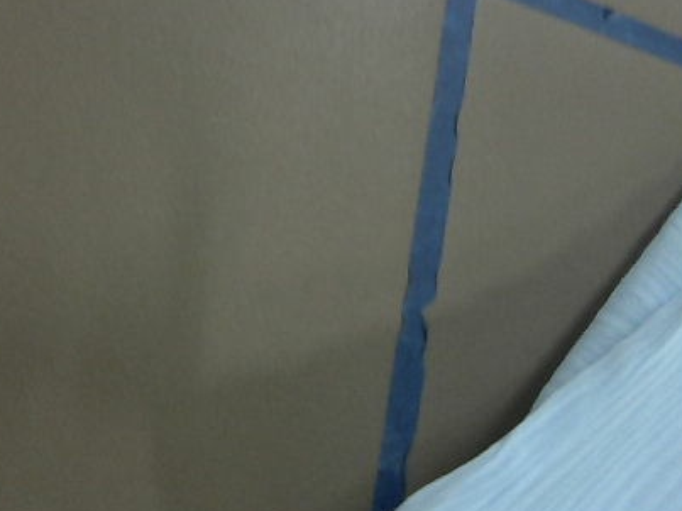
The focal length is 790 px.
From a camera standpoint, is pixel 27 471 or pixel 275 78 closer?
pixel 27 471

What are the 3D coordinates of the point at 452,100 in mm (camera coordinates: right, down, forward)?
(32, -44, 226)

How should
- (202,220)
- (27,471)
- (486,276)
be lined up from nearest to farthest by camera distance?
(27,471) < (202,220) < (486,276)

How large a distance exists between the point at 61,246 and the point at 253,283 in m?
0.047

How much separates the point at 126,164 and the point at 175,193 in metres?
0.014

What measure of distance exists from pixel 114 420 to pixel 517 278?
0.383 ft

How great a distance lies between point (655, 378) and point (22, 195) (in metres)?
0.179

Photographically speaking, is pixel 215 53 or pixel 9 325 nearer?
pixel 9 325

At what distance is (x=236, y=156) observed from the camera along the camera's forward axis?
0.200 m

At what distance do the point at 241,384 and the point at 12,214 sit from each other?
0.068 meters

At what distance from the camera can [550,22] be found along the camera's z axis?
0.243m

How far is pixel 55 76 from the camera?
7.26 inches

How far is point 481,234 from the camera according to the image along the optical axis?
0.224 meters

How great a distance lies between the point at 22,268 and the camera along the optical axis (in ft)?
0.581

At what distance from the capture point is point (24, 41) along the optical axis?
0.599 feet

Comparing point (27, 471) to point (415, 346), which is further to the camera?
point (415, 346)

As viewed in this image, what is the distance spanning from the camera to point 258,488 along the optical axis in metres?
0.193

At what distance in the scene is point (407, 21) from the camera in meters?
0.223

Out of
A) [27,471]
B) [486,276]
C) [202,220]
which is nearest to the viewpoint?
[27,471]

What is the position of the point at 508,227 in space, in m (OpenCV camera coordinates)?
(0.048, -0.008, 0.228)

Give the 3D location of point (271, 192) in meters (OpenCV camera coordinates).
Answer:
(-0.018, -0.016, 0.203)

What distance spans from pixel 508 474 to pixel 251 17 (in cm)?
13.7

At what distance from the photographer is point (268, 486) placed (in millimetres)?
194
